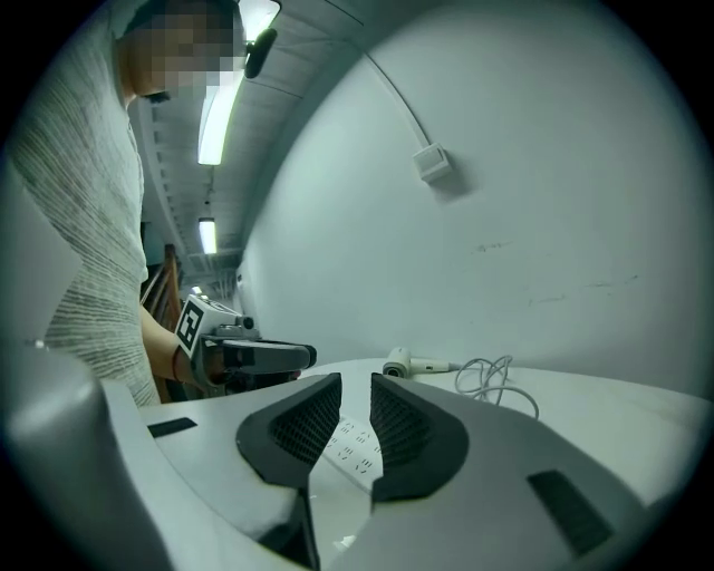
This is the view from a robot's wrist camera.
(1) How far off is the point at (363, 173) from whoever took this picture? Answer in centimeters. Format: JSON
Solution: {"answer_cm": 57.6}
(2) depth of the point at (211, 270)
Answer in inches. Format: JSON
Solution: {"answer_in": 121.2}
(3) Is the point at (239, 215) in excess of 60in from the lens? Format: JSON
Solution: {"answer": true}
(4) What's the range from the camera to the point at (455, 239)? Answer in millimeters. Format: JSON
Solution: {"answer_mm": 399}
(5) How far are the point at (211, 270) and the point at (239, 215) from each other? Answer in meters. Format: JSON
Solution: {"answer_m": 1.969}
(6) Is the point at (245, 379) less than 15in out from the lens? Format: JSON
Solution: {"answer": true}
